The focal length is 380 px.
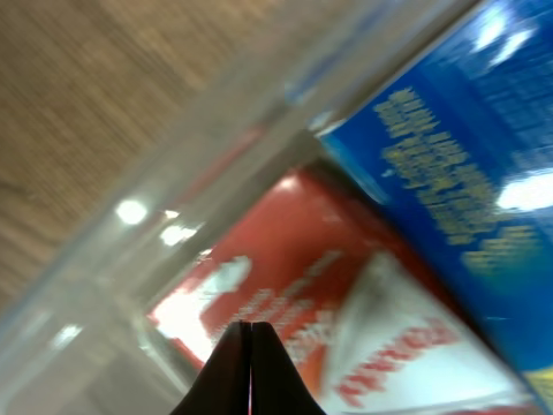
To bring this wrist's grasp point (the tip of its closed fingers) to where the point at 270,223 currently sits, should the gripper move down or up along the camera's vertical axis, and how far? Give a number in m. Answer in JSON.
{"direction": "up", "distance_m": 0.030}

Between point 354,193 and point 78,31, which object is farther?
point 78,31

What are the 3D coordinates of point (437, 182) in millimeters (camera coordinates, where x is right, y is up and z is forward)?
(38, 6, 93)

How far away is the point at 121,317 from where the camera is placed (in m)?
0.17

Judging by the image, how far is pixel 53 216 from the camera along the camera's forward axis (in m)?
0.17

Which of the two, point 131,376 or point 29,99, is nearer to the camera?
point 29,99

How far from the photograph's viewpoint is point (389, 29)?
0.12 m

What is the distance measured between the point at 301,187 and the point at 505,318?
59 mm

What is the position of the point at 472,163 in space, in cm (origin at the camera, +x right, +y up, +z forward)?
(4.5, 1.0, 9.0)

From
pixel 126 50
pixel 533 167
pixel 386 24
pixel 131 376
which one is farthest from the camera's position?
pixel 131 376

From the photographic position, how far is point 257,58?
0.13 metres

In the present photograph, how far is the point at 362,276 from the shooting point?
10.5 cm

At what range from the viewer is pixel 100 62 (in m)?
0.14

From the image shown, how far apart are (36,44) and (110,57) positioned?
0.04 meters

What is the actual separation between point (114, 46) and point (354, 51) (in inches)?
3.55

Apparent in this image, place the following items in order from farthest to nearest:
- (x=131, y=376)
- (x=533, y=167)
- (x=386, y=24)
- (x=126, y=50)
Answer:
(x=131, y=376) > (x=126, y=50) > (x=386, y=24) > (x=533, y=167)

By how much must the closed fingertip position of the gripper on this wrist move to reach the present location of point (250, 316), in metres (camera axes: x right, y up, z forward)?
(0.000, 0.001, 0.020)

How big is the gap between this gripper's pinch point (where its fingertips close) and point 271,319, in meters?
0.02

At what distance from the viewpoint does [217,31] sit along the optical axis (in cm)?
13.0

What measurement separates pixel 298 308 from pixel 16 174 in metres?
0.15

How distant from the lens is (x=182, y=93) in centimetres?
13.8

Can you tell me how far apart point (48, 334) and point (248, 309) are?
0.14 meters

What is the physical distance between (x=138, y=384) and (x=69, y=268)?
0.220 feet

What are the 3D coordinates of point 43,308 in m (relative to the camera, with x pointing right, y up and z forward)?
(-0.121, -0.052, 0.183)

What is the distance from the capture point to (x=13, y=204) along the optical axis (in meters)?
0.17

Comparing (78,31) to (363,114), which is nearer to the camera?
(363,114)

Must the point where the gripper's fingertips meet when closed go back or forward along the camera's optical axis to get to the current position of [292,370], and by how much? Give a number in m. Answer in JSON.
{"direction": "back", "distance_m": 0.027}
